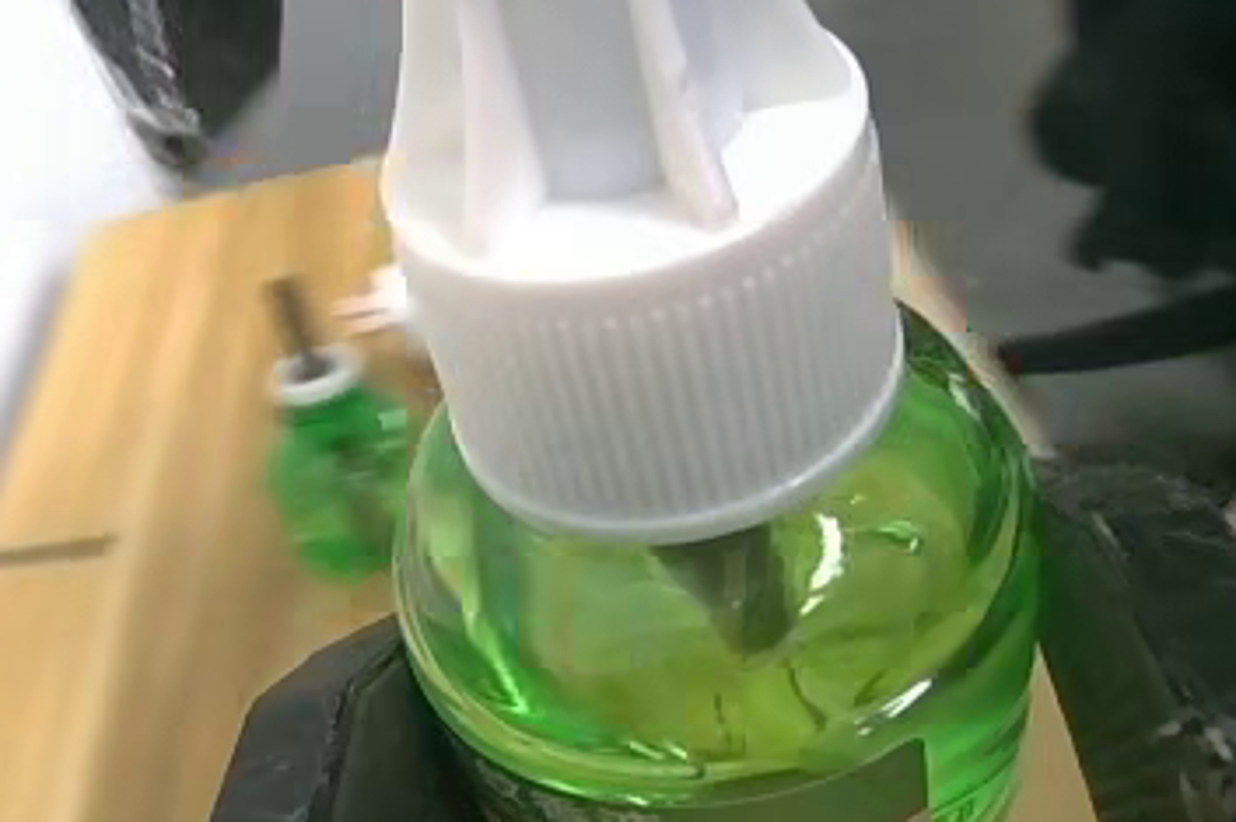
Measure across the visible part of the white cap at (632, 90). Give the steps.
Physical span: about 2.3 cm
Opposite edges: (398, 120), (856, 63)
Span in the image = sqrt((856 - 398)^2 + (120 - 63)^2) = 462 px
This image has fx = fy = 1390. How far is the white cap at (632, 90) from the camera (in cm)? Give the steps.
Distance from the camera = focal length * physical span / span in the image = 1390 * 2.3 / 462 = 6.9 cm
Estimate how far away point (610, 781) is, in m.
0.08
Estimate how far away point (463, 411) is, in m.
0.07
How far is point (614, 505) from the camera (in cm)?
7.2
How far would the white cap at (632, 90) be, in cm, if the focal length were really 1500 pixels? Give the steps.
Distance from the camera = focal length * physical span / span in the image = 1500 * 2.3 / 462 = 7.5 cm
